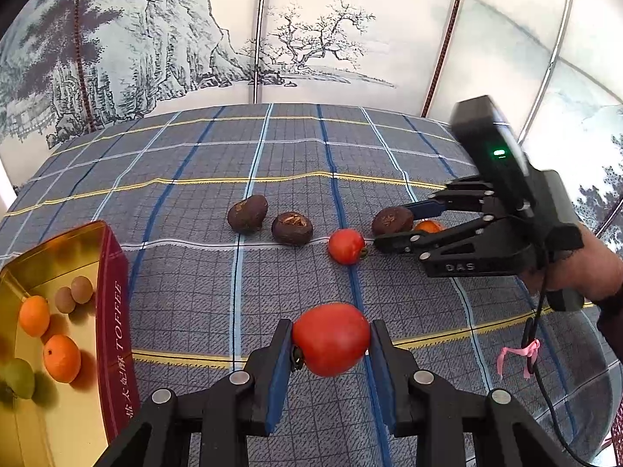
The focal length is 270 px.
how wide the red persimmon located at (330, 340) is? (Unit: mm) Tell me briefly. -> Edge to edge, the red persimmon located at (330, 340) spans 32 millimeters.
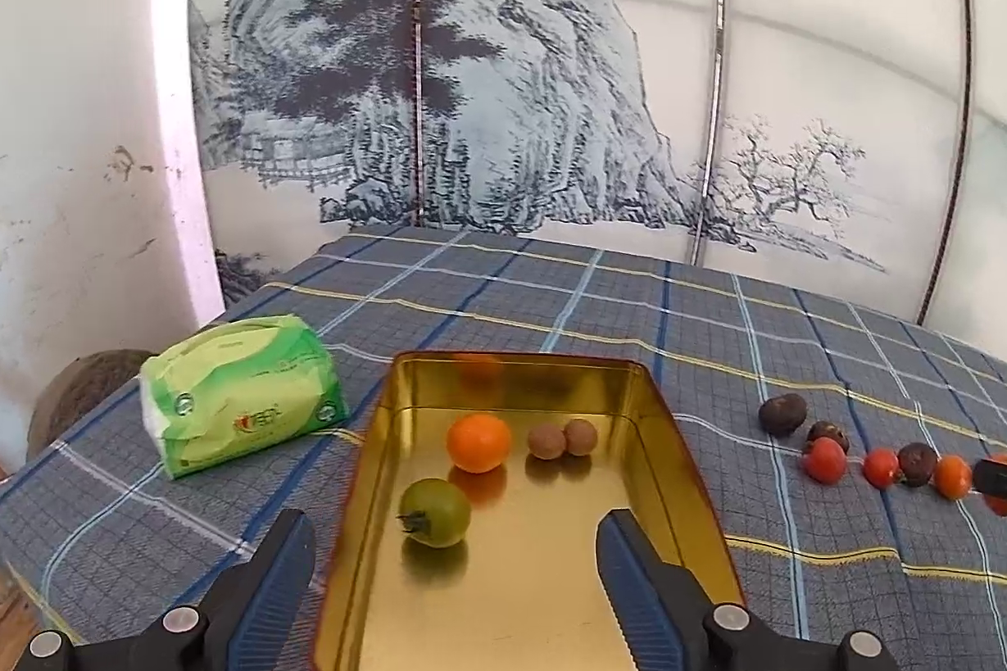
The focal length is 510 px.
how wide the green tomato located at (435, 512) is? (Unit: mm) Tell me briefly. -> Edge to edge, the green tomato located at (435, 512) spans 38 millimeters.
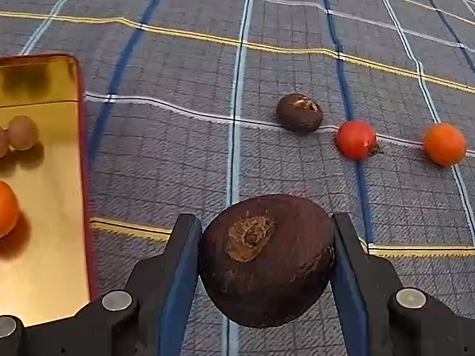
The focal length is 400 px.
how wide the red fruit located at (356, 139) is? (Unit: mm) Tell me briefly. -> Edge to edge, the red fruit located at (356, 139) spans 34 millimeters.
